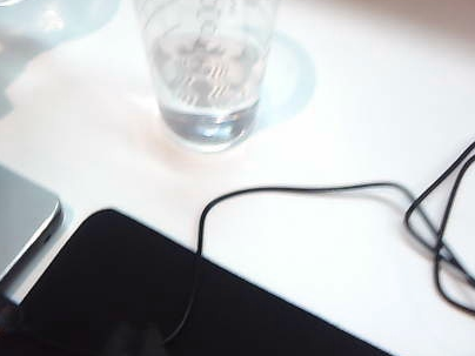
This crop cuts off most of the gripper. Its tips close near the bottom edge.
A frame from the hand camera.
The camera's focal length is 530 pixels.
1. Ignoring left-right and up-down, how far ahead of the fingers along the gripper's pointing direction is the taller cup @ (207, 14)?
Only counting the approach direction, the taller cup @ (207, 14) is forward of the fingertip plane by 178 mm.
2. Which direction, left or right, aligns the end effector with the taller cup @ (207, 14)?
To reach the taller cup @ (207, 14), the hand has to go right.
